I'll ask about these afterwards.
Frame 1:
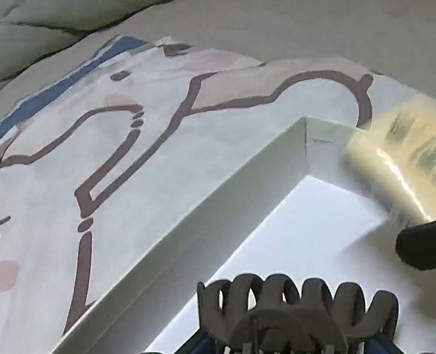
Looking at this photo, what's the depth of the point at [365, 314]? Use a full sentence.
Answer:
The image puts the point at [365, 314] at a depth of 137 mm.
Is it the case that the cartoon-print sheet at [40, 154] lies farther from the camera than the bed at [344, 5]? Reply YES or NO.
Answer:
NO.
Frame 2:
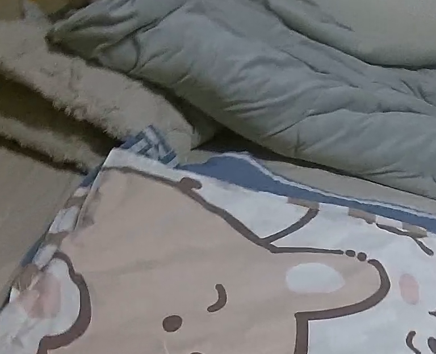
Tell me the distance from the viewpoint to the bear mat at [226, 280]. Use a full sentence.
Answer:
The bear mat at [226, 280] is at a depth of 410 mm.
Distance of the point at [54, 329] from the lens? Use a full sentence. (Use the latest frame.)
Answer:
Looking through the camera, the point at [54, 329] is about 305 mm away.
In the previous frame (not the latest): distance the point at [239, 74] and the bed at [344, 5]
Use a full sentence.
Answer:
Going straight from the point at [239, 74] to the bed at [344, 5] covers 354 mm.
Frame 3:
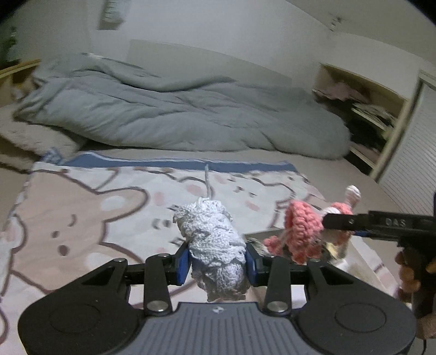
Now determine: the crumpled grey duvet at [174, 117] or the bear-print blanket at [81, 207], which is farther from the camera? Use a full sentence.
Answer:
Between the crumpled grey duvet at [174, 117] and the bear-print blanket at [81, 207], the object deeper in the scene is the crumpled grey duvet.
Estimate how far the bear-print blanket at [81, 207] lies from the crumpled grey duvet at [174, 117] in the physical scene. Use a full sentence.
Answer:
The segment joining the crumpled grey duvet at [174, 117] and the bear-print blanket at [81, 207] has a length of 497 mm.
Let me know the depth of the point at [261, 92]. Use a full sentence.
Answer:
The point at [261, 92] is at a depth of 1058 mm.
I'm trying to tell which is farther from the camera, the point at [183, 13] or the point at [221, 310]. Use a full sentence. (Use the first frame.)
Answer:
Looking at the point at [183, 13] and the point at [221, 310], the one further back is the point at [183, 13].
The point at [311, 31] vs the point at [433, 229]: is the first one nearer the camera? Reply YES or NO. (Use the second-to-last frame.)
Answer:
NO.
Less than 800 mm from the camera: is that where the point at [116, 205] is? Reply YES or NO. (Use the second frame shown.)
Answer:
YES.
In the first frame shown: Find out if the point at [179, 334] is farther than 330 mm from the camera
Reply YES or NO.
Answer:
NO.
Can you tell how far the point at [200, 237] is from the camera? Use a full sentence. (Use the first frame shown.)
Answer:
The range from the camera to the point at [200, 237] is 213 mm.
